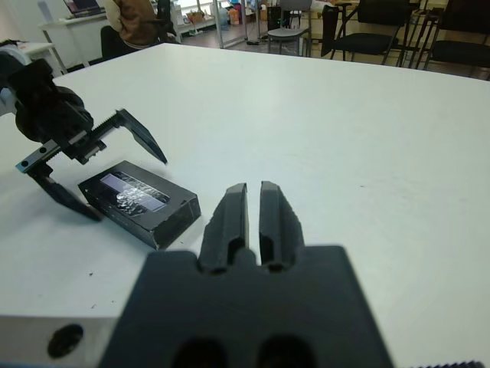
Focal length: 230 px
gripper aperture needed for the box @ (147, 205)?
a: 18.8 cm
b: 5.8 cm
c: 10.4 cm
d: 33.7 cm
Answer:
b
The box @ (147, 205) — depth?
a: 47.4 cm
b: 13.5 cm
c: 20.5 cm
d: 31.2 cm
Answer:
c
